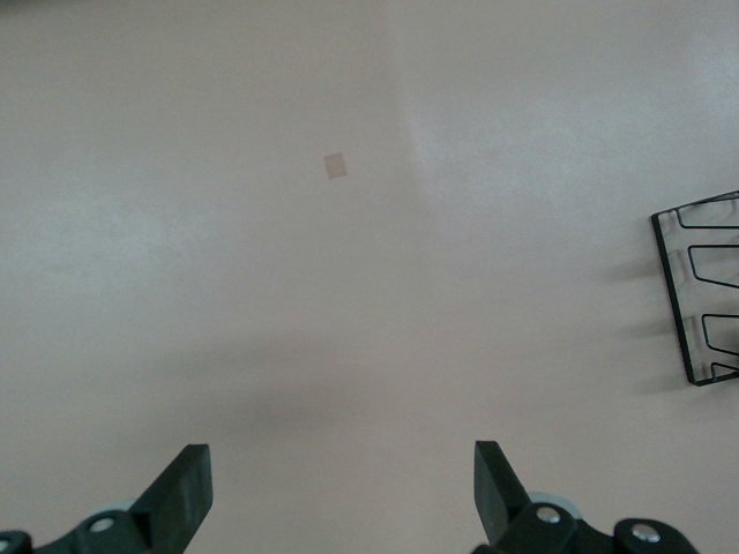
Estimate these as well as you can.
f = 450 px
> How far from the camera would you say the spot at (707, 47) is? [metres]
It's about 0.529 m away.
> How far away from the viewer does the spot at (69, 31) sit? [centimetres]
That's 56.1 cm.
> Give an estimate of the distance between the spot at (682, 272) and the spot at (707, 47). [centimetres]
Just about 26.9 cm.
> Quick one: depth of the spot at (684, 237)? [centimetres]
Approximately 54.9 cm.
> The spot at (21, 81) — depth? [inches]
It's about 22.4 in away.
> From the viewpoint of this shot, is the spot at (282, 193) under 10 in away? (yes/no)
no
